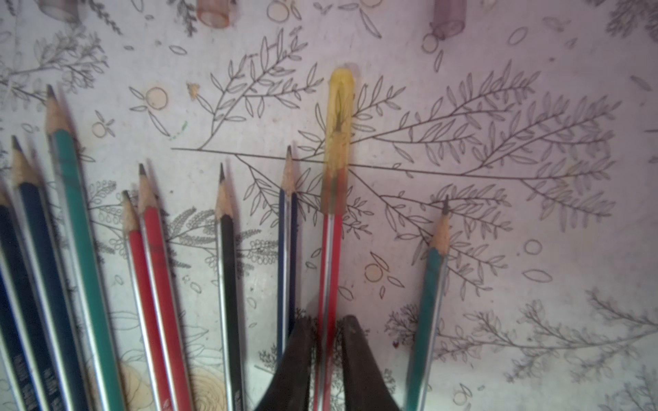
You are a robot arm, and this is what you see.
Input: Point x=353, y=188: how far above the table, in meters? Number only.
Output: 0.000
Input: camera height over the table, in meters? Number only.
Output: 0.092
